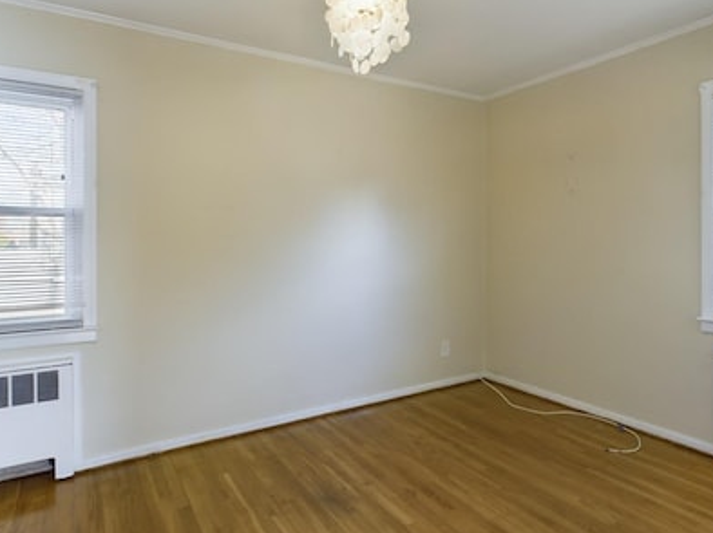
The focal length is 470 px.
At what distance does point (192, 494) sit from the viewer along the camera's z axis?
8.66 ft

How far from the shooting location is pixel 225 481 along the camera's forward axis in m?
2.76

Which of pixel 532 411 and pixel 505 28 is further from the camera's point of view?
pixel 532 411

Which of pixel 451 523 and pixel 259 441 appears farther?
pixel 259 441

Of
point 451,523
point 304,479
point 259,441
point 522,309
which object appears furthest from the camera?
point 522,309

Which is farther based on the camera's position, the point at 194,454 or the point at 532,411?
the point at 532,411

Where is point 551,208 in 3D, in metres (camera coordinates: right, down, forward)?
(1.60, -0.49, 3.84)

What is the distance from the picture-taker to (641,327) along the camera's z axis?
3.29m

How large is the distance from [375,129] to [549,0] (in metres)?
1.61

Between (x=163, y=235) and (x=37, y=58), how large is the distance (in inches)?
47.8

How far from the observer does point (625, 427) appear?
3377 millimetres

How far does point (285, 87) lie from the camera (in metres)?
3.35

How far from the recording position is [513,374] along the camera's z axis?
428cm

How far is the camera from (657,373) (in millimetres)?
3216

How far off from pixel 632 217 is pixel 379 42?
249 cm

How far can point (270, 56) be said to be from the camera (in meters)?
3.27

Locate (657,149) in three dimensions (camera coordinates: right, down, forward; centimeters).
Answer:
(202, -80, 308)

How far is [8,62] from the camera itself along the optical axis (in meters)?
2.54

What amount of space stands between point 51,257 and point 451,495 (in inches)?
101

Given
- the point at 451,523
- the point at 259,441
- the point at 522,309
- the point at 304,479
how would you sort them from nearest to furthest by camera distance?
1. the point at 451,523
2. the point at 304,479
3. the point at 259,441
4. the point at 522,309

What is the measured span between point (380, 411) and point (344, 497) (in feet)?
4.04

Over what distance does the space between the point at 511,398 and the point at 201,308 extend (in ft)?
8.45

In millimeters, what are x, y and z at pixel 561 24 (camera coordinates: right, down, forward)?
(1304, -1546, 2842)
